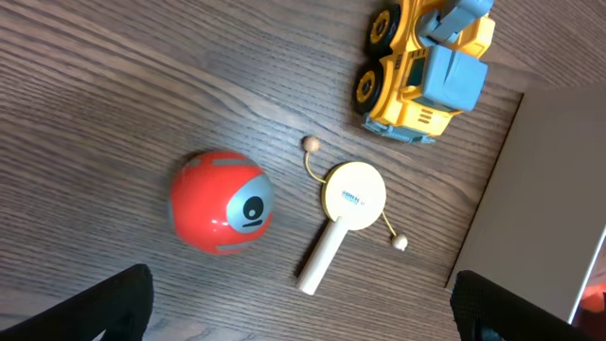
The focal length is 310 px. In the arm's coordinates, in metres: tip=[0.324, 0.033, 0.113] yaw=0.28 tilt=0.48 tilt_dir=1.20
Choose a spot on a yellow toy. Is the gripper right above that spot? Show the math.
Yellow toy: pixel (419, 85)
Where the gripper would land: (262, 223)
Offset right in the picture ≈ 0.090 m
Offset up in the picture ≈ 0.076 m
Picture right, in the arm's axes = (cos(yaw), sin(yaw)) = (cos(0.28), sin(0.28)) = (0.961, 0.276)
Picture up, in the arm's axes = (-sin(yaw), cos(yaw)) = (-0.276, 0.961)
Move = offset right * picture right + offset up * picture up = 0.090 * (0.961, 0.276) + 0.076 * (-0.276, 0.961) = (0.066, 0.098) m
Target = tip + move = (0.324, 0.033) + (0.066, 0.098) = (0.390, 0.131) m
Length of the move = sqrt(0.066^2 + 0.098^2) = 0.118 m
Lined up (within 0.02 m)? 0.118 >= 0.02, so no
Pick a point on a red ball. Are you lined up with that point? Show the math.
Red ball: pixel (222, 193)
Where the gripper would land: (262, 223)
Offset right in the picture ≈ -0.021 m
Offset up in the picture ≈ 0.017 m
Picture right, in the arm's axes = (cos(yaw), sin(yaw)) = (cos(0.28), sin(0.28)) = (0.961, 0.276)
Picture up, in the arm's axes = (-sin(yaw), cos(yaw)) = (-0.276, 0.961)
Move = offset right * picture right + offset up * picture up = -0.021 * (0.961, 0.276) + 0.017 * (-0.276, 0.961) = (-0.025, 0.011) m
Target = tip + move = (0.324, 0.033) + (-0.025, 0.011) = (0.299, 0.044) m
Length of the move = sqrt((-0.025)^2 + 0.011^2) = 0.027 m
Lined up (within 0.02 m)? 0.027 >= 0.02, so no
